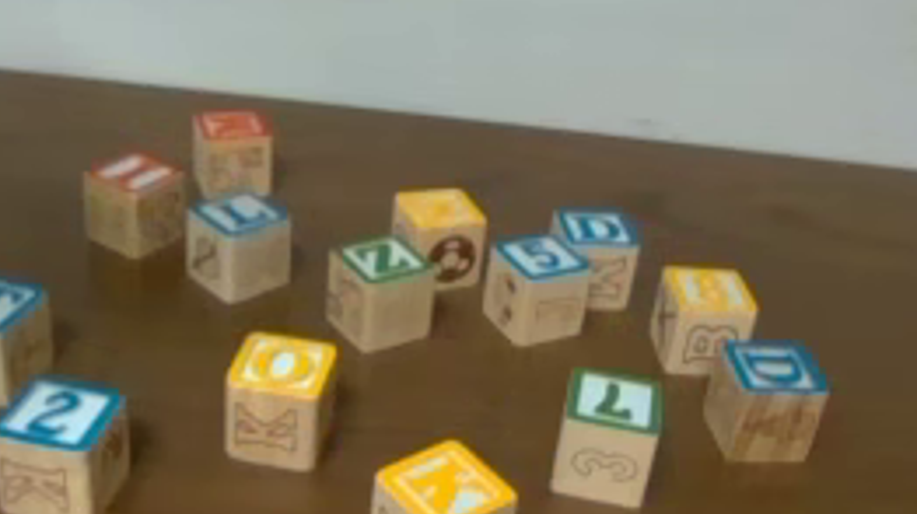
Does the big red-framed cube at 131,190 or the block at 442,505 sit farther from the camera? big red-framed cube
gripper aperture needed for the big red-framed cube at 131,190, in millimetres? 39
